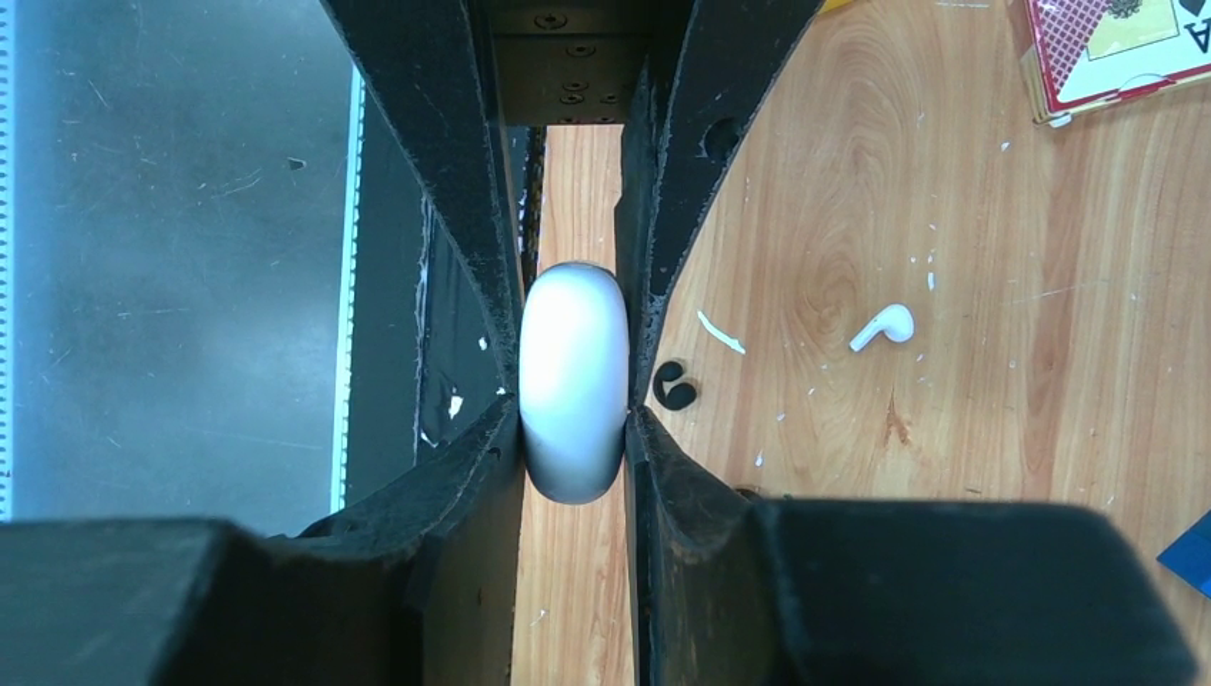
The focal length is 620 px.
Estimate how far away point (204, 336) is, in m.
0.446
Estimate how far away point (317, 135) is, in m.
0.406
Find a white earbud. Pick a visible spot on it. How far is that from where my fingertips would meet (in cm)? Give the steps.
Where the fingertips would meet: pixel (574, 414), depth ~ 14.9 cm
White earbud: pixel (893, 325), depth ~ 29.7 cm
Forward = object depth - fingertip depth = 29.7 - 14.9 = 14.8 cm
Right of the fingertips ~ 14.9 cm
Down from the fingertips ~ -2.5 cm
Straight-line distance = sqrt(forward**2 + right**2 + down**2) = sqrt(14.8**2 + 14.9**2 + (-2.5)**2) = 21.1 cm
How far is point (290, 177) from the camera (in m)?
0.414
